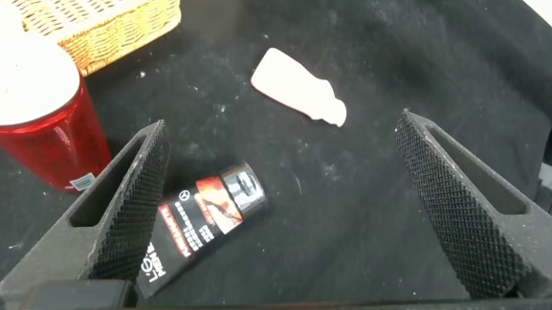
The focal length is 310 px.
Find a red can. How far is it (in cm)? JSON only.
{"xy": [25, 103], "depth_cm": 14.3}
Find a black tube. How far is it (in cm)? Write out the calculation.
Position in the image: (205, 210)
Edge pixels: (169, 196), (206, 243)
Span in pixels = sqrt((206 - 169)**2 + (243 - 196)**2) = 60 px
Physical span ~ 5.1 cm
Distance = focal length * physical span / span in pixels = 310 * 5.1 / 60 = 26.4 cm
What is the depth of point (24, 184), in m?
0.259
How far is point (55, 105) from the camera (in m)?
0.147
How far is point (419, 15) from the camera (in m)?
0.502
